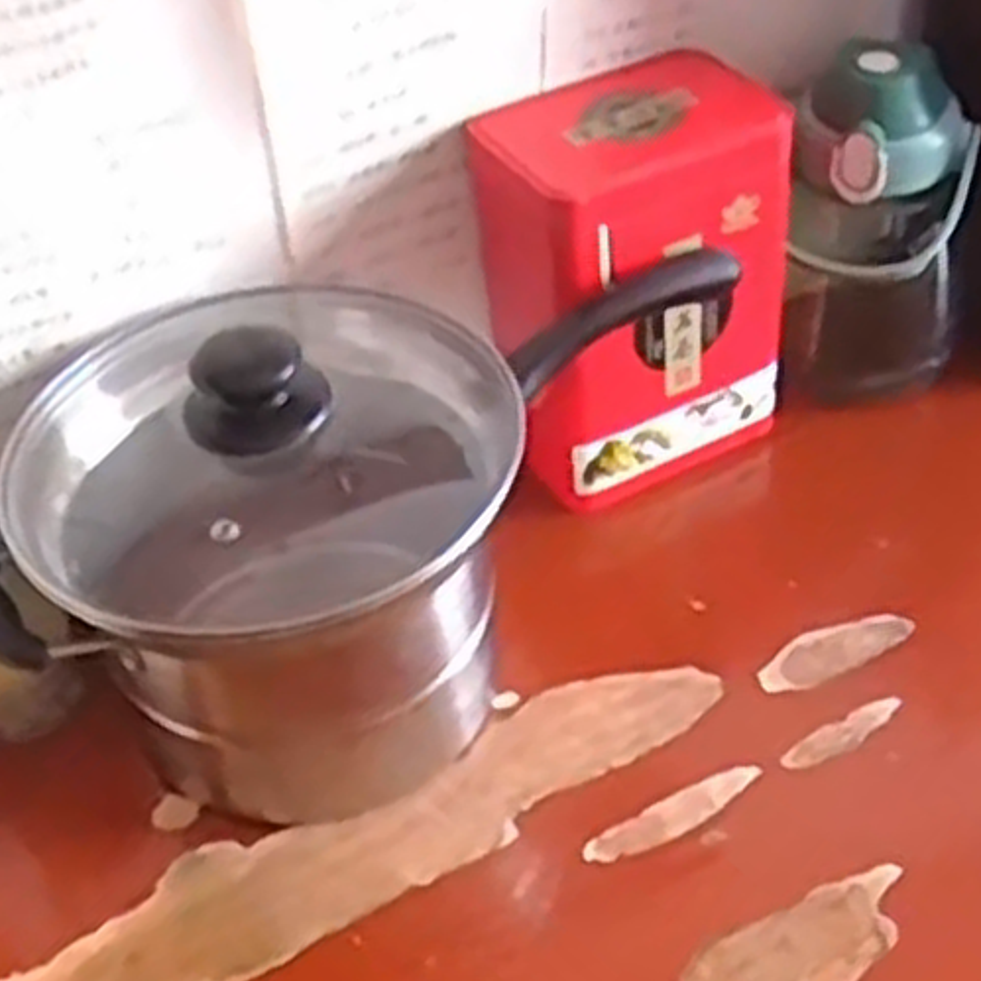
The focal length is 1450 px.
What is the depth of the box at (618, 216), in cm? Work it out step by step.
Edge pixels: (629, 66), (629, 498)
Physical size ≈ 22.6 cm
Apparent size = 498 - 66 = 432 px
Depth = focal length * physical size / apparent size = 1450 * 22.6 / 432 = 75.9 cm
